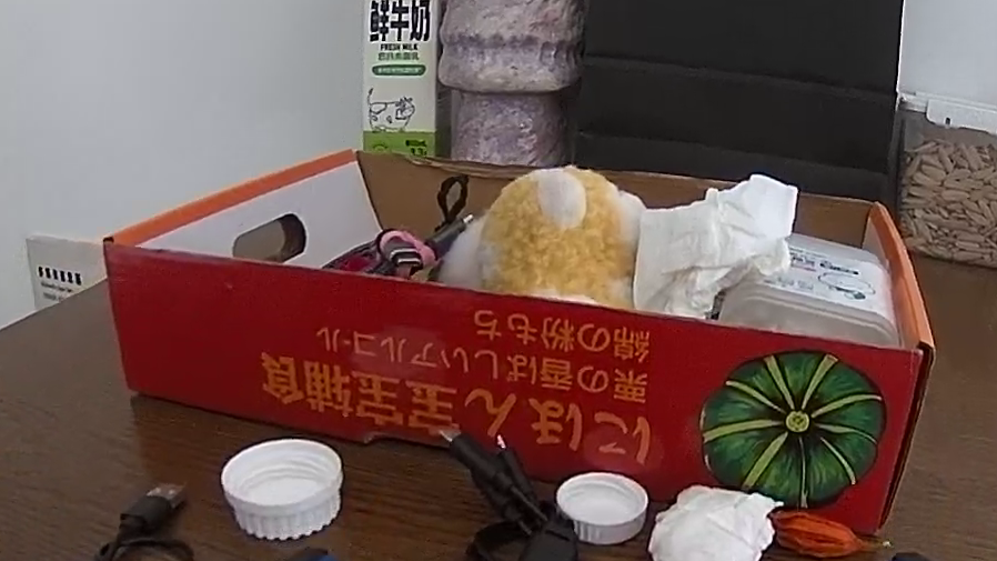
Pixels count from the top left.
**If the yellow plush toy is to end up where the crumpled tissue ball is now, must it go left or right in the camera view?
[A] left [B] right**
B

**In a left-right flipped copy of this picture, which side would the yellow plush toy be on relative to the crumpled tissue ball, left or right?
[A] right [B] left**
A

